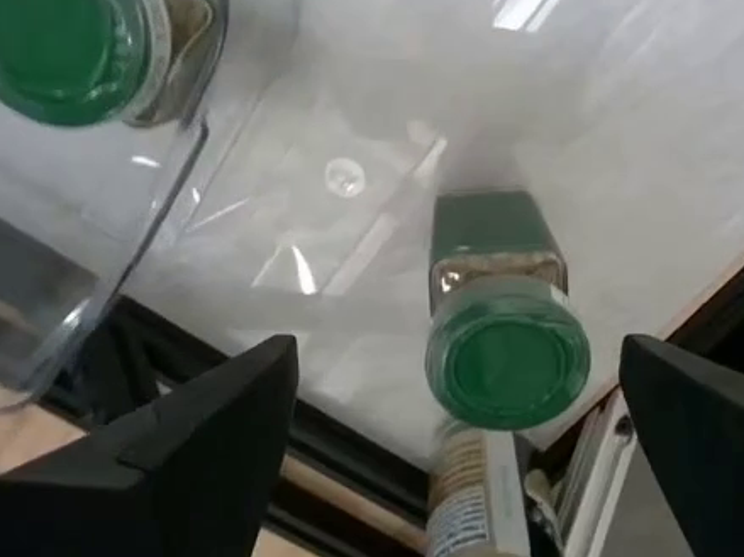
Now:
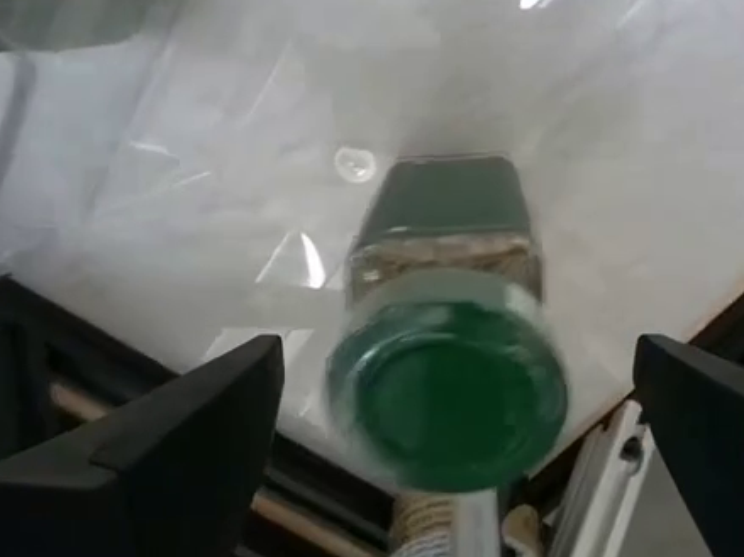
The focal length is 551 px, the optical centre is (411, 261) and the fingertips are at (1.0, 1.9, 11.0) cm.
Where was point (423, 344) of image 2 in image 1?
[496, 324]
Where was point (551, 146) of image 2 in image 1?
[562, 180]
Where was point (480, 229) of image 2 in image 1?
[522, 247]
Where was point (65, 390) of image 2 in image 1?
[165, 386]
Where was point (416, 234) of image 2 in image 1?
[476, 251]
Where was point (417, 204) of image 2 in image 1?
[469, 229]
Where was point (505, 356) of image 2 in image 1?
[552, 331]
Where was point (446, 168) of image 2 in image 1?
[482, 200]
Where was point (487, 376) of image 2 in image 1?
[538, 345]
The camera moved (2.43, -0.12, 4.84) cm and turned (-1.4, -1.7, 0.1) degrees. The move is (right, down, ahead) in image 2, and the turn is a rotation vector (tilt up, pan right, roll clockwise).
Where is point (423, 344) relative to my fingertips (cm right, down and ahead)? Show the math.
In image 1: (496, 324)
Lens distortion: small
Without the rotation = (496, 324) rotated by (1.4, 1.7, -0.1) degrees = (513, 311)
Shift in x = 513 − 423 = 90 px
Pixels from centre = 513 − 411 = 102 px
Depth = (focal length × move right − pixels from centre × move ahead) / shift = (551 × 2.43 − 102 × 4.84) / 90 = (1338.93 − 493.68) / 90 = 845.25 / 90 = 9.4 cm
Right of the camera = (x − centre x) × depth / focal length = (423 − 411) × 9.4 / 551 = 0.2 cm
Down from the camera = (y − centre y) × depth / focal length = (344 − 261) × 9.4 / 551 = 1.4 cm
Offset = (right, down, depth) − fingertips = (0.2, 1.4, 9.4) − (1.0, 1.9, 11.0) = (-0.8, -0.5, -1.6) cm
Between the fingers? maybe
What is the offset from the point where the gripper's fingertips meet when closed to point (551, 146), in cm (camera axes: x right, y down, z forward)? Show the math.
In image 1: (562, 180)
Lens distortion: small
Without the rotation = (562, 180) rotated by (1.4, 1.7, -0.1) degrees = (580, 165)
Shift in x = 580 − 551 = 29 px
Pixels from centre = 580 − 411 = 169 px
Depth = (focal length × move right − pixels from centre × move ahead) / shift = (551 × 2.43 − 169 × 4.84) / 29 = (1338.93 − 817.96) / 29 = 520.97 / 29 = 18.0 cm
Right of the camera = (x − centre x) × depth / focal length = (551 − 411) × 18.0 / 551 = 4.6 cm
Down from the camera = (y − centre y) × depth / focal length = (146 − 261) × 18.0 / 551 = -3.8 cm
Offset = (right, down, depth) − fingertips = (4.6, -3.8, 18.0) − (1.0, 1.9, 11.0) = (3.6, -5.7, 7.0) cm
Between the fingers? no
